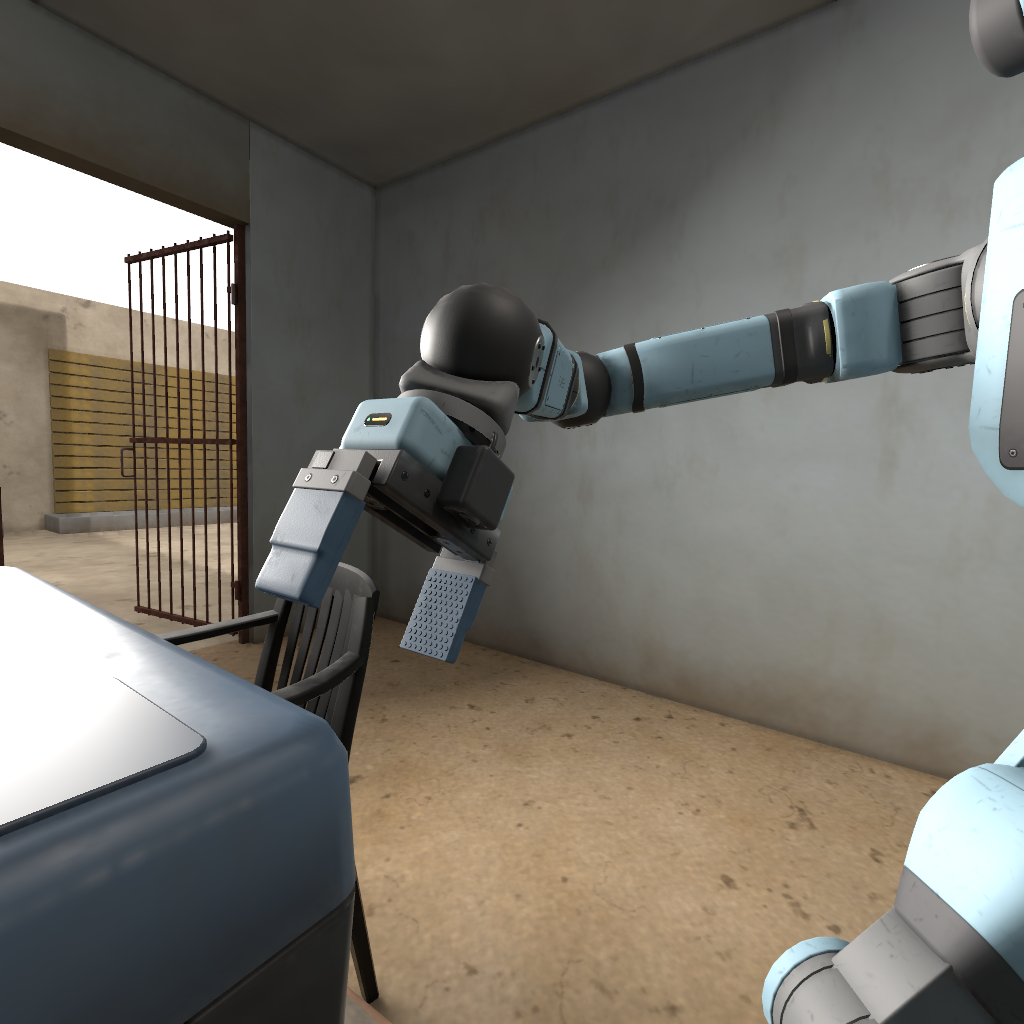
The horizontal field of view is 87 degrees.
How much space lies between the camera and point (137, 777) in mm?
136

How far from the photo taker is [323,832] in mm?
161

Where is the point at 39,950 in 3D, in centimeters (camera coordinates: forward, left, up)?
(10.8, 9.4, -8.7)

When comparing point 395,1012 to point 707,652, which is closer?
point 395,1012

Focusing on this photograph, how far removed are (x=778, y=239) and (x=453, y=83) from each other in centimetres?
157.7

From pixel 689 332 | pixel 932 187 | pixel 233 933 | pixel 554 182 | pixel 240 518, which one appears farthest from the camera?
pixel 240 518

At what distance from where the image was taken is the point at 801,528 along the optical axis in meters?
2.065

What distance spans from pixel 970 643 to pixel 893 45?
6.662 ft

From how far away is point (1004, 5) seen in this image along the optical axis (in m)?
0.416

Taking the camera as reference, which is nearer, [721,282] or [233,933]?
[233,933]

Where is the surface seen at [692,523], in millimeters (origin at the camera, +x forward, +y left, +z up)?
(2307, -773, -49)

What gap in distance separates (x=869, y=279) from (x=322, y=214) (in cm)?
275.8

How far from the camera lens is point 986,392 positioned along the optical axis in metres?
0.480

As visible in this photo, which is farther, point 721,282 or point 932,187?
point 721,282

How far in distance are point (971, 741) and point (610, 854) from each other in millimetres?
1333

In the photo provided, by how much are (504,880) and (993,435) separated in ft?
4.505

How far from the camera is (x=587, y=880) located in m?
1.340

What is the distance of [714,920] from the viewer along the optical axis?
1.233 m

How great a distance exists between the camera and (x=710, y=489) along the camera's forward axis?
7.402 feet

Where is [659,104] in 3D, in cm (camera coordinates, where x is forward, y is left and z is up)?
(229.8, -62.9, 173.7)

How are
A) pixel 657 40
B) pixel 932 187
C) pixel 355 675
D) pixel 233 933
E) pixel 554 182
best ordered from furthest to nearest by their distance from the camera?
pixel 554 182, pixel 657 40, pixel 932 187, pixel 355 675, pixel 233 933

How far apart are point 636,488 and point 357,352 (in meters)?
1.969

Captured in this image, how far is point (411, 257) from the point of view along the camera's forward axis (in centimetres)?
320.0
